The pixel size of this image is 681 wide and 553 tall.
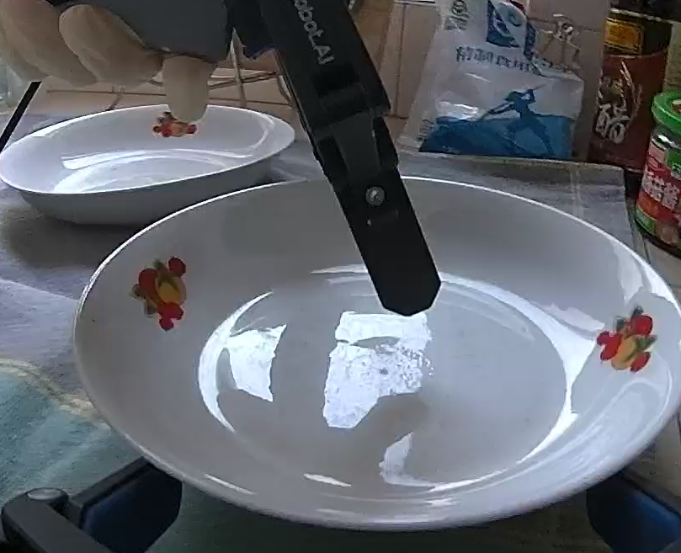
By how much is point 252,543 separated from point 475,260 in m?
0.123

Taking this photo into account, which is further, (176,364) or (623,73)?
(623,73)

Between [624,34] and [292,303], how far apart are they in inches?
12.59

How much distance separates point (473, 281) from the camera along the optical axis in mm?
212

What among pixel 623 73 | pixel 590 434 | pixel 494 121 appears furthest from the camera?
pixel 494 121

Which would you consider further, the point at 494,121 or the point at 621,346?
the point at 494,121

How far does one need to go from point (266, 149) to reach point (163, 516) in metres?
0.293

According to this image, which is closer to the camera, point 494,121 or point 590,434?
point 590,434

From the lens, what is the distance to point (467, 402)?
0.163 m

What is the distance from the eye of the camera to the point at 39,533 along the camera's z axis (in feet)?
0.247

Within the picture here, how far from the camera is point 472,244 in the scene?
21.9cm

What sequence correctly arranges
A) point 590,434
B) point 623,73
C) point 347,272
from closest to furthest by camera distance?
point 590,434
point 347,272
point 623,73

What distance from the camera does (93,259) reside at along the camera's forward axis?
0.289 metres

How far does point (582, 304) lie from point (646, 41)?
0.910 feet

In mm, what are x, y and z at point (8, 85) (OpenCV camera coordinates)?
(-398, -230, 649)

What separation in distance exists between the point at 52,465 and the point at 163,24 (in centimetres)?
14.4

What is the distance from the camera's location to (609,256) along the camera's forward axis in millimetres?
181

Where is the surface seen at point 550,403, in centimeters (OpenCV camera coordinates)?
(5.6, 3.4, 15.7)

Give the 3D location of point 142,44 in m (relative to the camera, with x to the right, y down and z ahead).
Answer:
(-0.068, -0.079, 0.195)

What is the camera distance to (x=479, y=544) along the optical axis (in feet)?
0.480

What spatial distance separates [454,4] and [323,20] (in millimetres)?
386

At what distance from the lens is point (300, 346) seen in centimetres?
18.7

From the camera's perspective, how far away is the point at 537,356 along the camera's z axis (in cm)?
17.5
